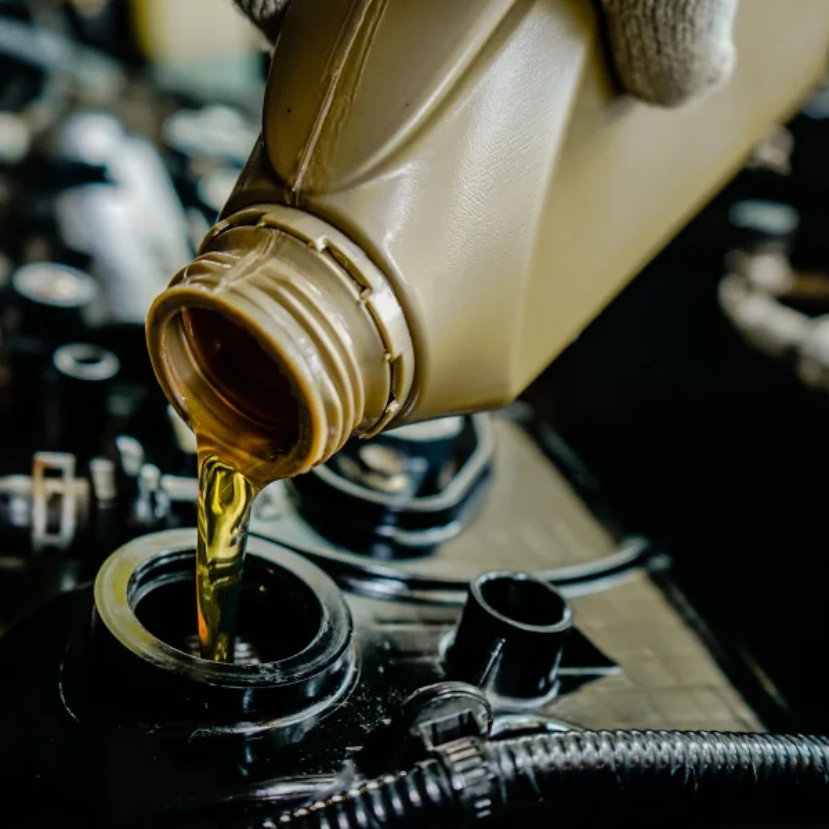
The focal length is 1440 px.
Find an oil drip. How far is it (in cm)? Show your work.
Pixel: (218, 551)
Opposite edges: (202, 438), (218, 659)
Span in the image = sqrt((218 - 202)^2 + (659 - 438)^2) = 222 px
Actual span ≈ 4.5 cm
Distance = focal length * actual span / span in the image = 1440 * 4.5 / 222 = 29.2 cm
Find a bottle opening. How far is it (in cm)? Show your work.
Pixel: (243, 375)
Opposite edges: (188, 308), (296, 442)
Span in the image = sqrt((296 - 188)^2 + (442 - 308)^2) = 172 px
Actual span ≈ 3.2 cm
Distance = focal length * actual span / span in the image = 1440 * 3.2 / 172 = 26.8 cm
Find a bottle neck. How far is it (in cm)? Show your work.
Pixel: (281, 344)
Opposite edges: (217, 225), (336, 449)
Span in the image = sqrt((336 - 217)^2 + (449 - 225)^2) = 254 px
Actual span ≈ 4.5 cm
Distance = focal length * actual span / span in the image = 1440 * 4.5 / 254 = 25.5 cm
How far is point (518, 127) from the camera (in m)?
0.27
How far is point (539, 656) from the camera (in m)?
0.31
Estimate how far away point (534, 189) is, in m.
0.28
